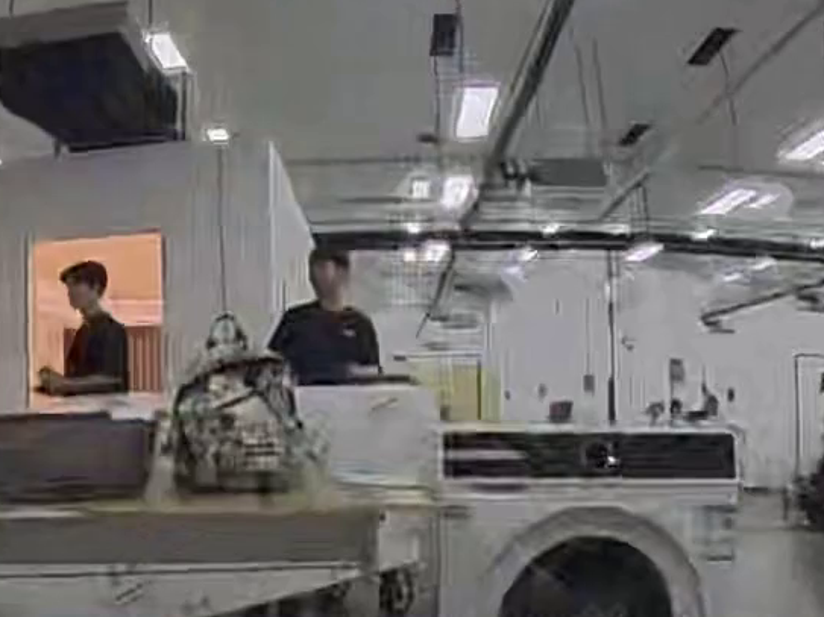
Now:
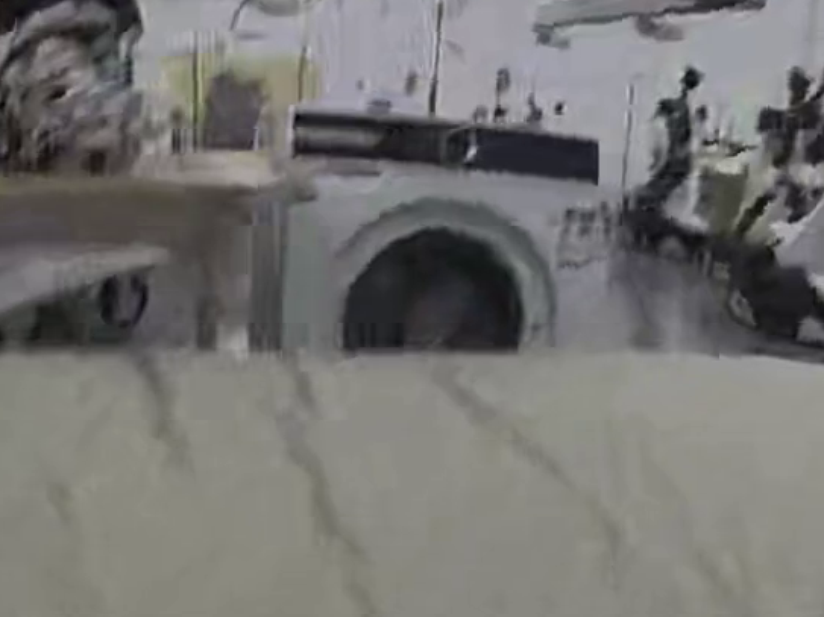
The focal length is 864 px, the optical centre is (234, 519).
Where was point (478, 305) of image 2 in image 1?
[638, 605]
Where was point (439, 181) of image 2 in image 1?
[583, 490]
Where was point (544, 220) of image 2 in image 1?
[685, 518]
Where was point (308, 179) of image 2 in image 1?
[460, 497]
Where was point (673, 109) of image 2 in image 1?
out of view
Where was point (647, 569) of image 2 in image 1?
out of view
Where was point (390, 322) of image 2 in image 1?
out of view
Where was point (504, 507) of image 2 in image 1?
out of view
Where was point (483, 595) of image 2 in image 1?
out of view
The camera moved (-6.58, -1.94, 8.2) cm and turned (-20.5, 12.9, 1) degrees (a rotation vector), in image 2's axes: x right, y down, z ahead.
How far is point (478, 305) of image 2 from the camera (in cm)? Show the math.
Same point in image 1: (638, 605)
Lens distortion: too large to triangulate
Depth by eye ~ 151.2 cm
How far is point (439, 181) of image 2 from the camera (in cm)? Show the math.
Same point in image 1: (583, 490)
Lens distortion: too large to triangulate
Depth by eye ~ 138.1 cm
